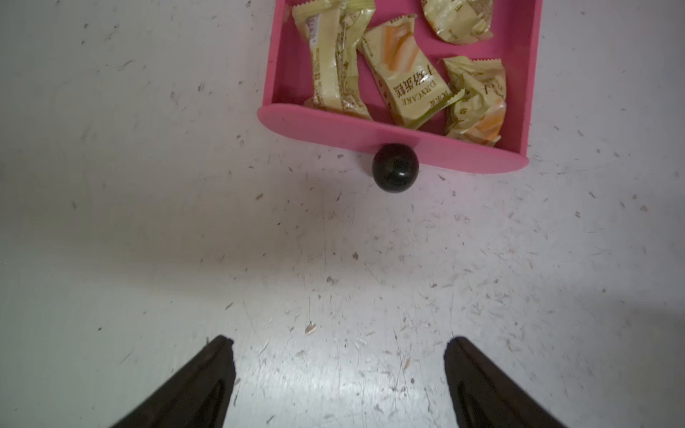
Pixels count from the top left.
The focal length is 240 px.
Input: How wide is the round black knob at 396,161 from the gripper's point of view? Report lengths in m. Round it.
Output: That'd be about 0.03 m.
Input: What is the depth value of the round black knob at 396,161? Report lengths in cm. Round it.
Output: It's roughly 15 cm from the lens.
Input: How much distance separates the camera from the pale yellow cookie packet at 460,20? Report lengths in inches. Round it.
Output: Close to 7 in.
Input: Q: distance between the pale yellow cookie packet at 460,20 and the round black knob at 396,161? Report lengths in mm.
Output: The distance is about 108 mm.
